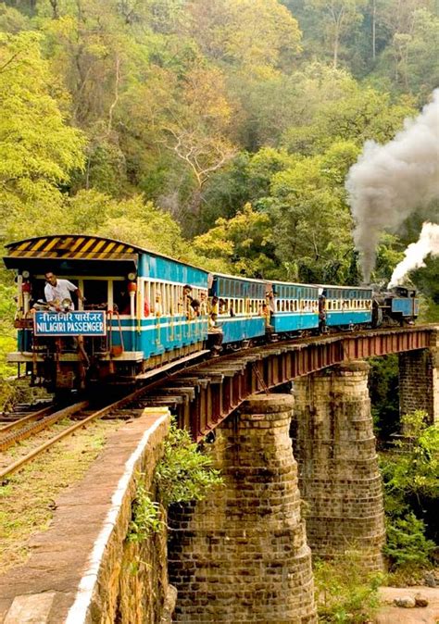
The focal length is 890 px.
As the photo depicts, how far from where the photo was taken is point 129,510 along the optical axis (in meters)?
6.76

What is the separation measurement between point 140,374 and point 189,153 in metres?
51.5

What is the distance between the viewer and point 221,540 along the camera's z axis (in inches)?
780

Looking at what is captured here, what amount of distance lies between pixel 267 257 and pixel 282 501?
36.8 meters

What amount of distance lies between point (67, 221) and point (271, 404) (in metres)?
19.2

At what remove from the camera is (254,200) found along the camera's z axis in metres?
62.0

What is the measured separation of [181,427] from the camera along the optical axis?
1415 centimetres

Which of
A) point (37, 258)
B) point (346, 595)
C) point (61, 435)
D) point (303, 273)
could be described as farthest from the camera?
point (303, 273)

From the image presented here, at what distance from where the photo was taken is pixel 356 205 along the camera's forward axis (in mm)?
46594

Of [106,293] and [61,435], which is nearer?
[61,435]

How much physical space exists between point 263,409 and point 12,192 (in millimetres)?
21209

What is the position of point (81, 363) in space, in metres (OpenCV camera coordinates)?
(-2.01, 0.75, 12.90)

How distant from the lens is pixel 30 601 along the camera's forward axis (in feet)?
15.0

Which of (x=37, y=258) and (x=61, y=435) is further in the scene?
(x=37, y=258)

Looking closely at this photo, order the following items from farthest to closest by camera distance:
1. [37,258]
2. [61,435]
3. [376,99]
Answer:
[376,99] > [37,258] > [61,435]

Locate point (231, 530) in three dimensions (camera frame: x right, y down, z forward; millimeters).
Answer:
(260, 4894, 19891)

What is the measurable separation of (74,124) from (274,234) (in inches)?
699

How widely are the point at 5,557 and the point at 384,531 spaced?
85.2 feet

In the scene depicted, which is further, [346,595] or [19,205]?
[19,205]

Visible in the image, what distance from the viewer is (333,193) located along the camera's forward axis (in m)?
56.3

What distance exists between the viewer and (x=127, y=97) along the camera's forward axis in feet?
222

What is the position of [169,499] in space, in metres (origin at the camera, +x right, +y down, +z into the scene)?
(-0.57, 2.16, 10.19)

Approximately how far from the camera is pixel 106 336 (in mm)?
13047
